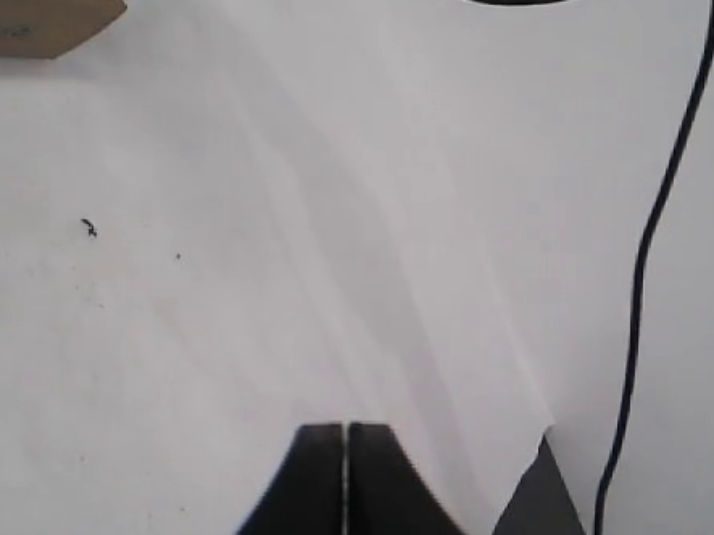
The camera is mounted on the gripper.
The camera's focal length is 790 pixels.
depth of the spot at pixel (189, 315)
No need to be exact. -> approximately 15 in
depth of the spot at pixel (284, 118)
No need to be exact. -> approximately 22 in
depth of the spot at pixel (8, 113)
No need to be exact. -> approximately 13 in
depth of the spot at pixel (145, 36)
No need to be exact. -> approximately 18 in
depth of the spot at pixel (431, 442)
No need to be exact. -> approximately 23 in
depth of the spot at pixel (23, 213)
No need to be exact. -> approximately 13 in
